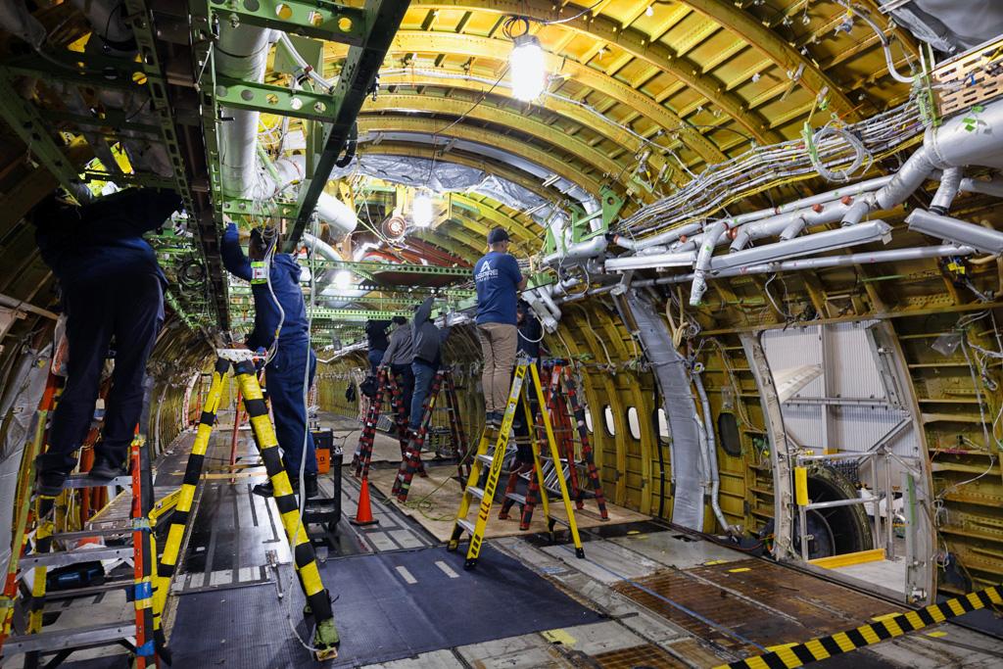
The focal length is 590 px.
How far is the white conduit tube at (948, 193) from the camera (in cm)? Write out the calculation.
Edge pixels: (956, 167), (939, 212)
True size: about 36.6 cm
Apparent size = sqrt((956 - 939)^2 + (212 - 167)^2) = 48 px
Depth = focal length * true size / apparent size = 590 * 36.6 / 48 = 449.9 cm
